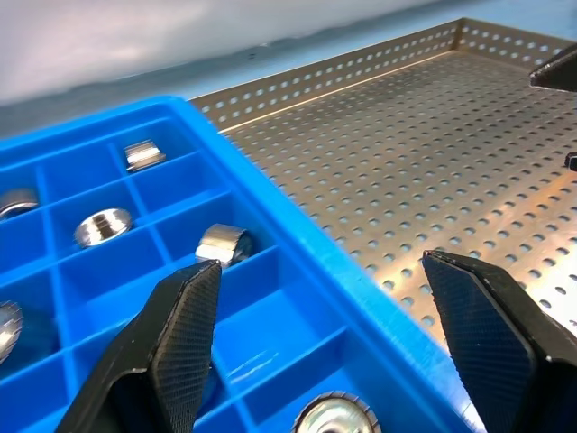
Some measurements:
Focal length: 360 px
which farther point (456, 270) vs point (56, 370): Point (56, 370)
depth reading for point (397, 188): 0.290 m
distant one of point (389, 322), point (458, 198): Point (458, 198)
point (132, 115) observed depth: 0.247 m
